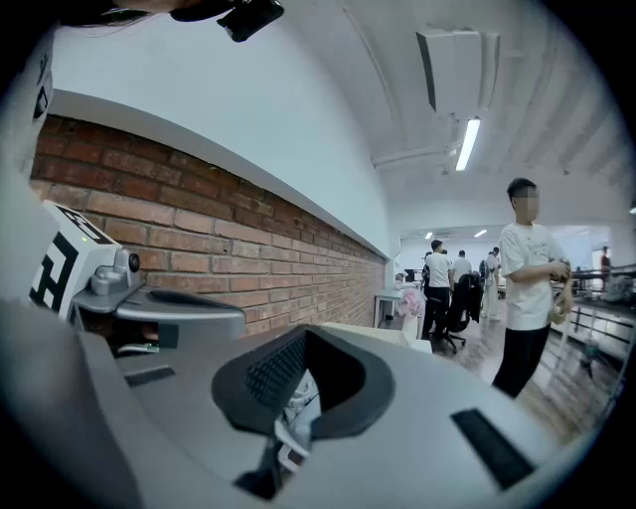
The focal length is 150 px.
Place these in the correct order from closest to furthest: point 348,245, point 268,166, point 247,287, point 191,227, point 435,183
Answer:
point 191,227, point 268,166, point 247,287, point 348,245, point 435,183

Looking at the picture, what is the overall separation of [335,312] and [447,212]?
11.119 feet

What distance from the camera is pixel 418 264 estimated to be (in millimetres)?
4268

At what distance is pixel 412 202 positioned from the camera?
2.920m

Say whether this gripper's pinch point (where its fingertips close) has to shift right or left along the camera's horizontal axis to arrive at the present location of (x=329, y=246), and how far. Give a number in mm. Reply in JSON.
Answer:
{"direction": "right", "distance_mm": 119}

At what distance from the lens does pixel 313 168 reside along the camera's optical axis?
2.033ft

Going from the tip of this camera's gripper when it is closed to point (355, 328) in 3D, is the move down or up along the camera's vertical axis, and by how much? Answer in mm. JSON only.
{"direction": "down", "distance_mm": 276}

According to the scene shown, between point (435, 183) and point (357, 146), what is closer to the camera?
point (357, 146)

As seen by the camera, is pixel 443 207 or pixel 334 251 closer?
pixel 334 251

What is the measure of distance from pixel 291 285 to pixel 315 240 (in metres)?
0.311

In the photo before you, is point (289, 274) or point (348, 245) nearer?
point (289, 274)

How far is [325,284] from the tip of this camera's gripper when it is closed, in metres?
0.853

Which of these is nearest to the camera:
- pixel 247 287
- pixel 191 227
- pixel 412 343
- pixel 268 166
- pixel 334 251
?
pixel 191 227

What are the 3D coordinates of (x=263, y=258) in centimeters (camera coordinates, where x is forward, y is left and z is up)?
(56.2, 18.8, -1.9)

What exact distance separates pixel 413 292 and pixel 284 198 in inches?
27.55

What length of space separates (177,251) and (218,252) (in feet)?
0.392

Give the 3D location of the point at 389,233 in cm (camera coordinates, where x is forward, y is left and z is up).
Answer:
(297.9, -162.5, 44.7)

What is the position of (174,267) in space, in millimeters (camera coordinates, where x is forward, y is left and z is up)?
(308, 360, -36)

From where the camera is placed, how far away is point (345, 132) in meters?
1.043

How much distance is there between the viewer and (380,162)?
6.467 ft

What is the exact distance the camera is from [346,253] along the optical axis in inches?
48.93

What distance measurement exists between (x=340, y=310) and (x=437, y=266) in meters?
2.043

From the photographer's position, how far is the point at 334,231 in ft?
3.502

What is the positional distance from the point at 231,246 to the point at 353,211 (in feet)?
2.760

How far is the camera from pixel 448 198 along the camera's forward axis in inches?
97.58

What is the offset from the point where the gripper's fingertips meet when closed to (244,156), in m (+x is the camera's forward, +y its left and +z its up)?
(0.239, 0.177, 0.318)

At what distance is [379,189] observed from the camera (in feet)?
7.192
